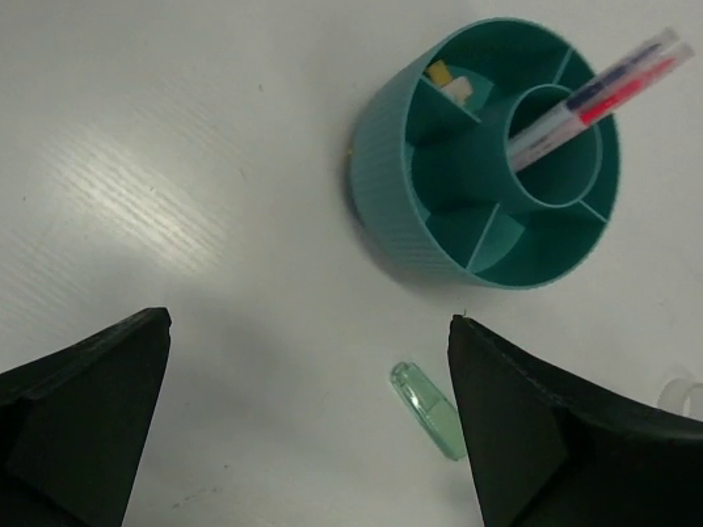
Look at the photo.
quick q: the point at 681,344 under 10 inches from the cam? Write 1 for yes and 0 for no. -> 0
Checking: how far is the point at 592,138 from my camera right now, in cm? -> 27.9 centimeters
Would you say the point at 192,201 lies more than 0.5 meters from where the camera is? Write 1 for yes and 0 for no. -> 0
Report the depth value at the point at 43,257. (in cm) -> 28.0 centimeters
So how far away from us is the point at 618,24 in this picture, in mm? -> 444 millimeters
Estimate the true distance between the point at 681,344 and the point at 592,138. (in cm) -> 29.8 centimeters
